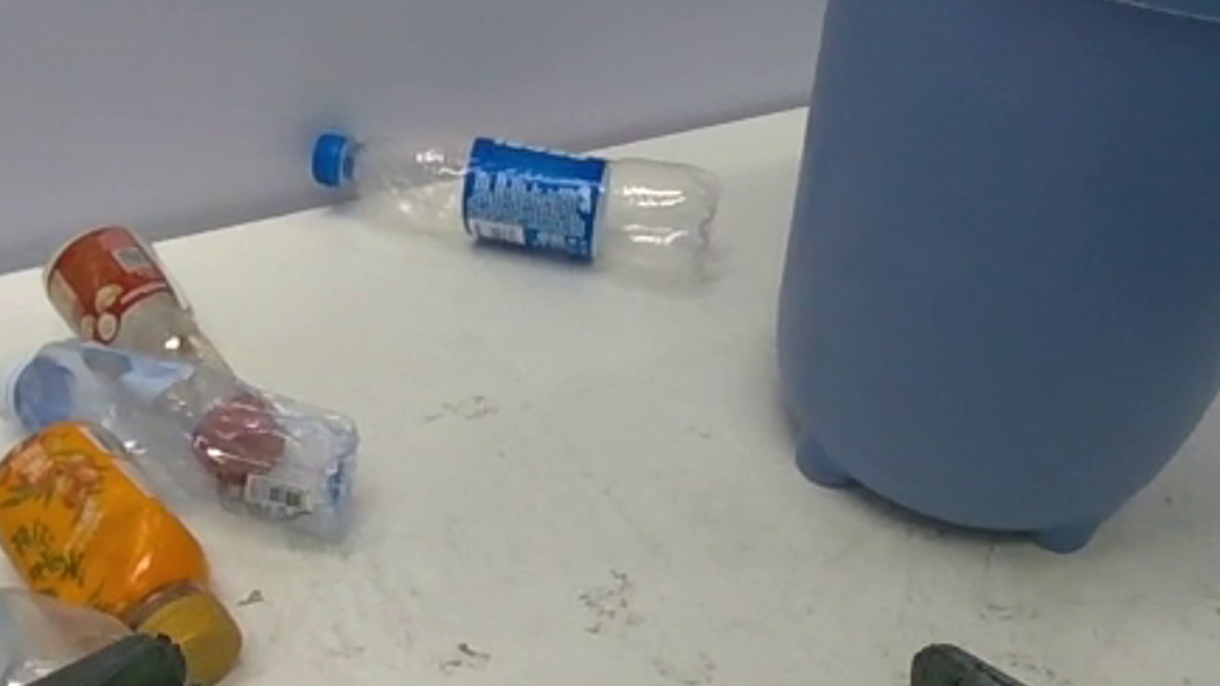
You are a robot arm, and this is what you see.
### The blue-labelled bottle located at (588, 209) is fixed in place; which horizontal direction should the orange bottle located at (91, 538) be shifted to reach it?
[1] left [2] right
2

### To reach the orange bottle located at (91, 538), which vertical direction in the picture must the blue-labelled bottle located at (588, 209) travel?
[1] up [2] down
2

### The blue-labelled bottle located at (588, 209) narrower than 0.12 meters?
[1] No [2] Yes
2

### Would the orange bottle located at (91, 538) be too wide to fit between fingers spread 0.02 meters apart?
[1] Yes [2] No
1

